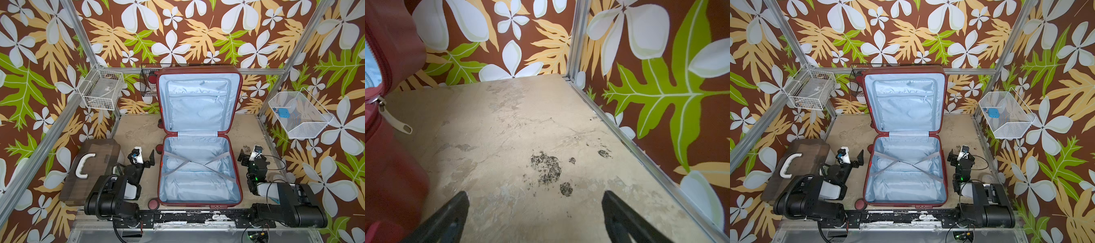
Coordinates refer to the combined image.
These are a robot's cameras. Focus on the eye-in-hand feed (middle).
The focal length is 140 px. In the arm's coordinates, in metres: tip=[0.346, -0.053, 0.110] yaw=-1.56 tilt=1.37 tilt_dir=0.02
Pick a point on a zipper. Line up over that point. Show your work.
Zipper: pixel (385, 69)
Spot straight below the gripper: (535, 241)
Offset right in the picture ≈ -0.142 m
Offset up in the picture ≈ 0.085 m
Picture right, in the arm's axes = (cos(yaw), sin(yaw)) = (cos(-1.56), sin(-1.56)) = (0.011, -1.000)
Picture up, in the arm's axes = (-sin(yaw), cos(yaw)) = (1.000, 0.011)
Move = offset right × picture right + offset up × picture up = -0.142 × (0.011, -1.000) + 0.085 × (1.000, 0.011) = (0.083, 0.143) m
New position = tip + move = (0.346, -0.053) + (0.083, 0.143) = (0.429, 0.090) m
Length of the move = √(0.083² + 0.143²) = 0.165 m
Lined up before the move (within 0.02 m)? 0.165 ≥ 0.02, so no
